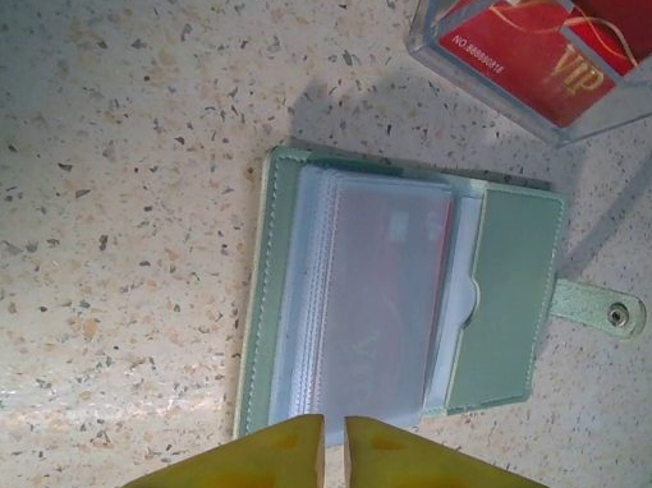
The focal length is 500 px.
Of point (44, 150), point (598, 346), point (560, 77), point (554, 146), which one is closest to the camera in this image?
point (44, 150)

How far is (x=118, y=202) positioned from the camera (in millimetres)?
136

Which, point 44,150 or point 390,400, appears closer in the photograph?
point 44,150

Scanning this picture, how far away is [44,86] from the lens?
0.403 feet

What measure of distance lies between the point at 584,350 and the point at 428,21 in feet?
0.689

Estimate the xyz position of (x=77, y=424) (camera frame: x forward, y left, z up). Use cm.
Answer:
(14.0, 7.1, -5.2)

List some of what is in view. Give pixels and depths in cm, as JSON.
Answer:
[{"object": "worktop", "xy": [85, 146], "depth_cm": 13.0}, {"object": "card holder", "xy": [504, 299], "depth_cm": 22.4}]

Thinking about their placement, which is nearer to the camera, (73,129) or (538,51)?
(73,129)

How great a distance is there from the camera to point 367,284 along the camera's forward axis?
0.172 metres

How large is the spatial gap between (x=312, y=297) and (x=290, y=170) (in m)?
0.041

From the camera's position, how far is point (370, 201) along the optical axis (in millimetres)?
166

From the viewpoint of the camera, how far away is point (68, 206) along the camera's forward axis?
0.427ft

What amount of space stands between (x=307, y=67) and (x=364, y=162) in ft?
0.123

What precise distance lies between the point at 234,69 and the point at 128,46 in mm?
30

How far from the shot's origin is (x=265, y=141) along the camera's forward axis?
15.7 centimetres

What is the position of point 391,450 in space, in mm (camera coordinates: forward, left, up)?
(75, -10, -31)

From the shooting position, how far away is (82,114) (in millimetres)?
128

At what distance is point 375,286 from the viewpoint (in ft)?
0.573
